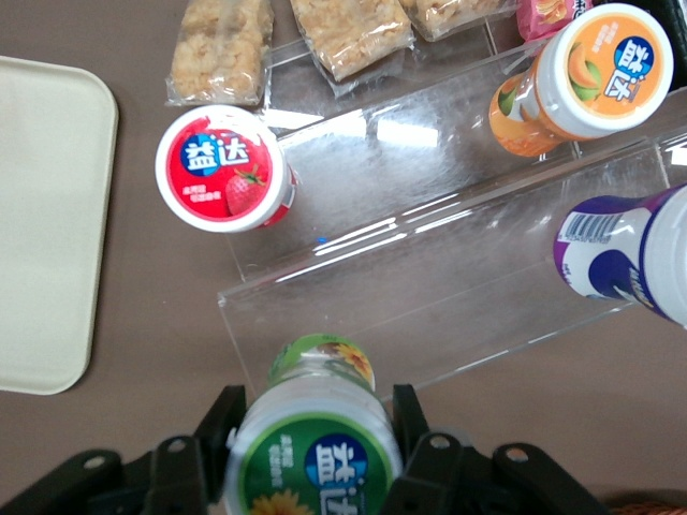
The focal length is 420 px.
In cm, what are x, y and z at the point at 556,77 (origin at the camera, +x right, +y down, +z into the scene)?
(9.2, -7.9, 18.0)

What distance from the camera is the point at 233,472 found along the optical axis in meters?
0.115

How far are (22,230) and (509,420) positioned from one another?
0.446 meters

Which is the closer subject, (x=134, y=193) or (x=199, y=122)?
(x=199, y=122)

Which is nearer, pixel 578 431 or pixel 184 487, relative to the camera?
pixel 184 487

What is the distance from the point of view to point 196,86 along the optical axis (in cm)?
29.0

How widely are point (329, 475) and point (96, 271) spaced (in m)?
0.307

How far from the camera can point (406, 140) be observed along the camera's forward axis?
29.5cm

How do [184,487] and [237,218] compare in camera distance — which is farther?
[237,218]

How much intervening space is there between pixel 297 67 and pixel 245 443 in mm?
305

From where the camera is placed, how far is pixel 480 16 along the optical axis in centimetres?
29.3

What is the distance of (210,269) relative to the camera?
0.349 metres

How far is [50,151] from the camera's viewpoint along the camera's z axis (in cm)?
33.9

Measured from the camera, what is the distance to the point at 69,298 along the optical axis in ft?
1.127

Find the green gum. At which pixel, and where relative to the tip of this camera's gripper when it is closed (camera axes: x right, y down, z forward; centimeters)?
(317, 451), offset (0.1, 0.0, -4.0)

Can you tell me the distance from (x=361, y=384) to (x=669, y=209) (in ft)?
0.383

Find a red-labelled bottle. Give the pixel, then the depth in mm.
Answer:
[219, 170], 177 mm

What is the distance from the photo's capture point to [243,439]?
0.115m

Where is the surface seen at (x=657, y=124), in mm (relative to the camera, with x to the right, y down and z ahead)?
(265, -114, 351)
